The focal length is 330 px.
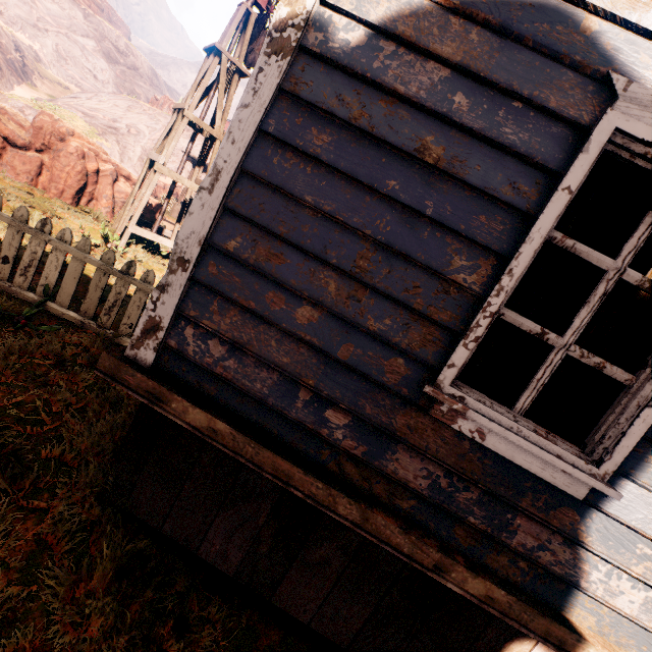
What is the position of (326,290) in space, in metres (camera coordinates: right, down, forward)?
(0.00, -0.19, 1.72)

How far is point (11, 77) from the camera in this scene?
1405 inches

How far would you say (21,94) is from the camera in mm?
35531

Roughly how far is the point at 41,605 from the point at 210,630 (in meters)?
0.88

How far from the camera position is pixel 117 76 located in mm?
56250

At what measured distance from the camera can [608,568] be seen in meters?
1.69

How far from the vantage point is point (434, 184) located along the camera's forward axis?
5.22 ft

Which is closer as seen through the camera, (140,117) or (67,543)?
(67,543)

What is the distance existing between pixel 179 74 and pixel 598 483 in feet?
345

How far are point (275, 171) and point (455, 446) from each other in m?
1.72

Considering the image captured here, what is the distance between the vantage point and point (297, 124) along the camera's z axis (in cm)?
164

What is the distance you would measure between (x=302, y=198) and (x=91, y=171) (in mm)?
11068

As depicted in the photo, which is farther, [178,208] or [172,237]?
[178,208]

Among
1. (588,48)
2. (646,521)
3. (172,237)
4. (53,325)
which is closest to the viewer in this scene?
(588,48)

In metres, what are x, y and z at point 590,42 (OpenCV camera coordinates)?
(1.16, -1.24, 1.43)

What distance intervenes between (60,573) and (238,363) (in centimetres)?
141

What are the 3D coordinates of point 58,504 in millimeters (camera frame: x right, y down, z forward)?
(-1685, 1127, 2055)

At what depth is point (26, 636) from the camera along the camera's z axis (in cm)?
155

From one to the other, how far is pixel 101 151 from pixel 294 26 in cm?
1179

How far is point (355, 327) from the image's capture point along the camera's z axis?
1729 mm

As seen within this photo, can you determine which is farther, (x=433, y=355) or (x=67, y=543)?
(x=67, y=543)

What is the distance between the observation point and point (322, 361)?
5.82 ft

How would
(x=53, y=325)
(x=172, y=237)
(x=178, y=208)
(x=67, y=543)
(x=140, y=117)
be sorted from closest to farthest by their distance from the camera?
(x=67, y=543), (x=53, y=325), (x=172, y=237), (x=178, y=208), (x=140, y=117)
